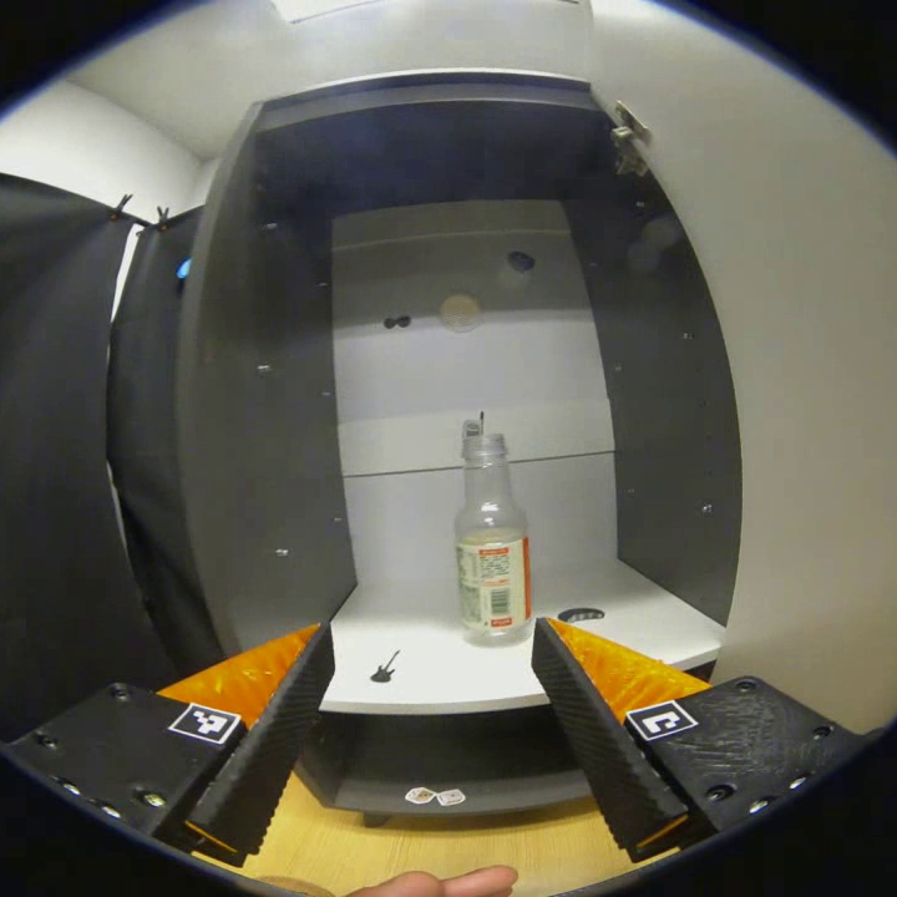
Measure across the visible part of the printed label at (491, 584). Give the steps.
Real size ~ 5.9 cm
Edges: (458, 587), (529, 581)
Apparent size = sqrt((529 - 458)**2 + (587 - 581)**2) = 71 px
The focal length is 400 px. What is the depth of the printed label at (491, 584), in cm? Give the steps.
Depth = focal length * real size / apparent size = 400 * 5.9 / 71 = 33.2 cm
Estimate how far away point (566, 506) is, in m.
0.495
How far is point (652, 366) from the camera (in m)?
0.356
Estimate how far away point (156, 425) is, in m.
0.710
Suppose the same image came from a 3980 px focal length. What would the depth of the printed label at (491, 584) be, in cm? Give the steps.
Depth = focal length * real size / apparent size = 3980 * 5.9 / 71 = 330.7 cm
